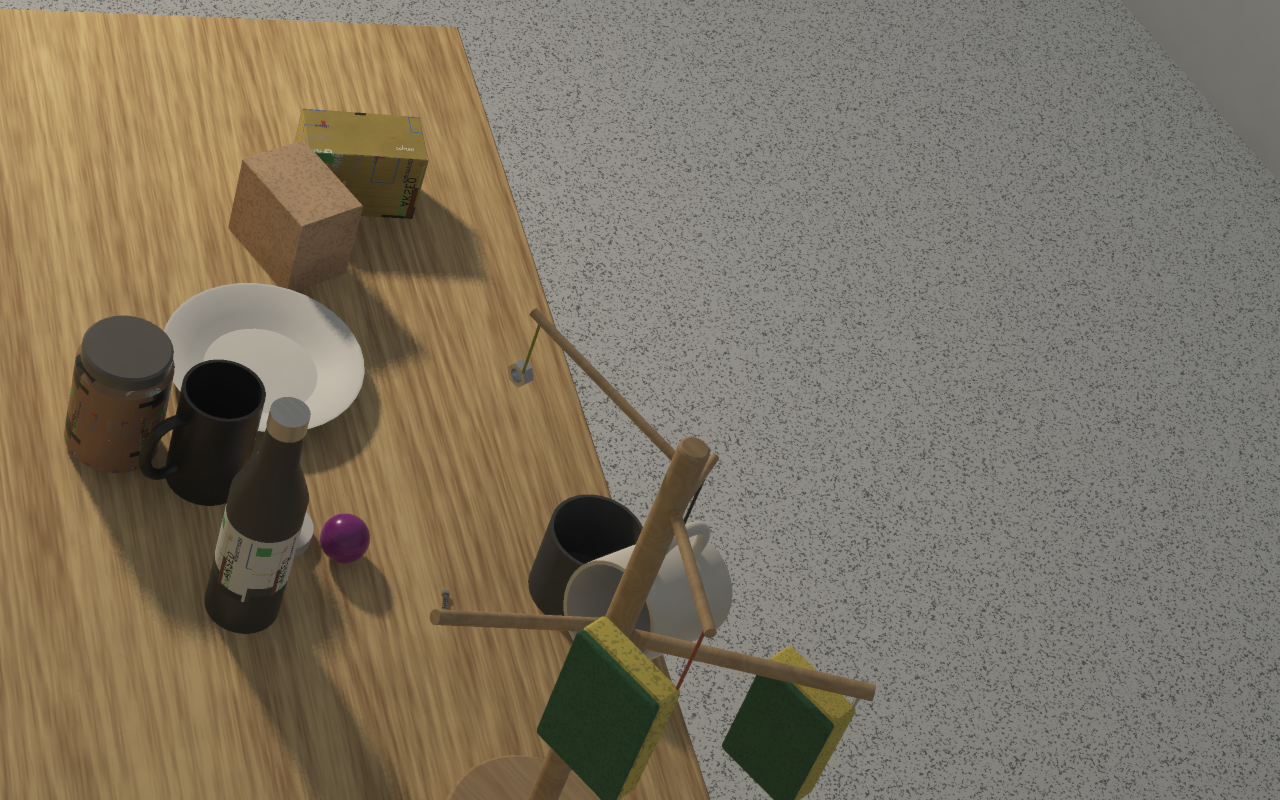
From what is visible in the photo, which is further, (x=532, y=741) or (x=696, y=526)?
(x=532, y=741)

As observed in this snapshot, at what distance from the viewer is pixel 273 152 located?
220.2 cm

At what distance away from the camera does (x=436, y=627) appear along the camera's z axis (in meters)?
2.000

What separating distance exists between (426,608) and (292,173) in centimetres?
43.5

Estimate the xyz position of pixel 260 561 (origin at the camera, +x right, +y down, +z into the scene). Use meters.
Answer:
(-0.290, 0.123, 1.878)

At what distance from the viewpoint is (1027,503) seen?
3.635 meters

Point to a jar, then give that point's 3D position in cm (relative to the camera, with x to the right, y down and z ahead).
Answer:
(118, 392), at (-41.3, -0.6, 194.5)

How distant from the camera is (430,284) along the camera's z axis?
2267mm

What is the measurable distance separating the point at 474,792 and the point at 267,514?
267mm

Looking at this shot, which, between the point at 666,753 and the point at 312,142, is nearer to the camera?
the point at 666,753

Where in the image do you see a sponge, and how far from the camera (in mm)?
[787,732], 1734 mm

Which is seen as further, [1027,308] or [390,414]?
[1027,308]

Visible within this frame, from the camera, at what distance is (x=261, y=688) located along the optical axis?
1.913 metres

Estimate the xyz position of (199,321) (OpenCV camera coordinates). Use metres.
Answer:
(-0.383, -0.068, 2.139)

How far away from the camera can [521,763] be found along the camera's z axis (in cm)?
191.4

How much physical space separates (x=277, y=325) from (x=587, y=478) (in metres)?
0.306

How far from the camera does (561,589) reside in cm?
201.1

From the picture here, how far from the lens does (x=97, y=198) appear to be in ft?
7.303

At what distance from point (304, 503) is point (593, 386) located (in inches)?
67.18
